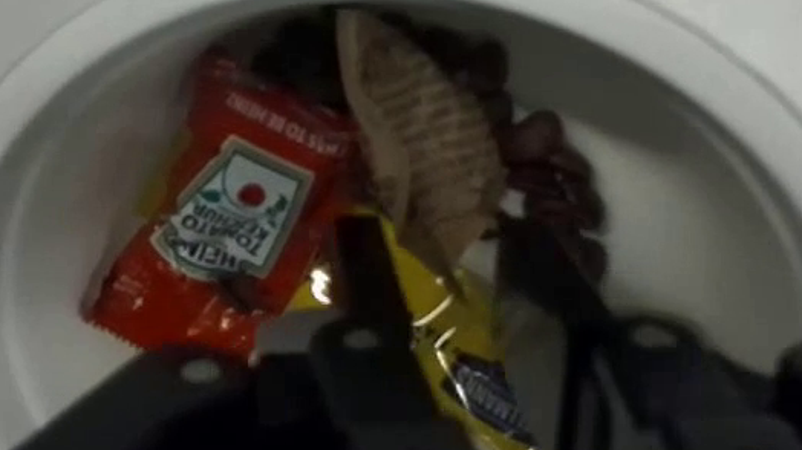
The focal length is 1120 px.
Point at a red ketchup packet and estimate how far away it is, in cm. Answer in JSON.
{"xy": [218, 256], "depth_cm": 19.7}
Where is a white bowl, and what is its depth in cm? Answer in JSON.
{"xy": [749, 251], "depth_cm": 17.5}
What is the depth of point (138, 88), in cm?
18.5
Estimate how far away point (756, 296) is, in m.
0.175
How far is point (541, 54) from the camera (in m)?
0.184
